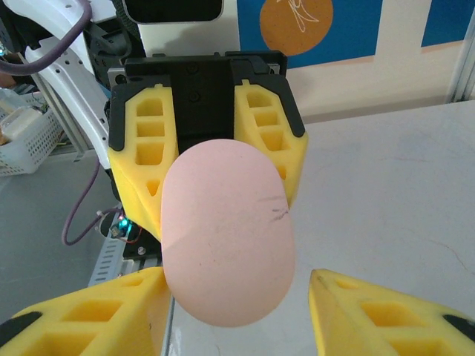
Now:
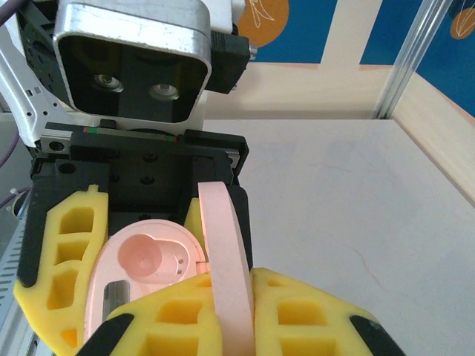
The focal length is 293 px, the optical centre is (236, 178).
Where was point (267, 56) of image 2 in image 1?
[316, 58]
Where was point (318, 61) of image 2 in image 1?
[372, 53]
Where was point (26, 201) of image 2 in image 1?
[109, 221]
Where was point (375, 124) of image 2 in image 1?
[452, 108]
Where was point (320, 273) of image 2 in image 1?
[404, 272]
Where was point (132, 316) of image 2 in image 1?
on the gripper
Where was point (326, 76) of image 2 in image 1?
[384, 67]
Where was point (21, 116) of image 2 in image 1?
[99, 142]
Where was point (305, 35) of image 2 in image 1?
[354, 30]
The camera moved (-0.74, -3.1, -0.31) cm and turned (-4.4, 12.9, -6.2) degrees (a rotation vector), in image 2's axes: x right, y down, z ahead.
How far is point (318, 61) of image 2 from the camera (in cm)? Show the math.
In image 1: (372, 53)
Lens distortion: small
Corrected for the turn = (372, 53) rotated by (4.4, -12.9, 6.2) degrees = (314, 48)
Disparity in y = 48 - 61 = -13 px
Pixels from centre = 48 - 178 = -130 px
Depth = (focal length * move down - pixels from centre * move ahead) / disparity = (293 * (-3.1) - (-130) * (-0.31)) / (-13) = (-908.3 - 40.3) / (-13) = -948.6 / (-13) = 73.0 cm
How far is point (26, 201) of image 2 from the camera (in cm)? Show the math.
In image 1: (109, 221)
Lens distortion: small
Corrected for the turn = (109, 221) rotated by (4.4, -12.9, 6.2) degrees = (19, 183)
Disparity in y = 183 - 201 = -18 px
Pixels from centre = 183 - 178 = 5 px
Depth = (focal length * move down - pixels from centre * move ahead) / disparity = (293 * (-3.1) - 5 * (-0.31)) / (-18) = (-908.3 - (-1.55)) / (-18) = -906.75 / (-18) = 50.4 cm
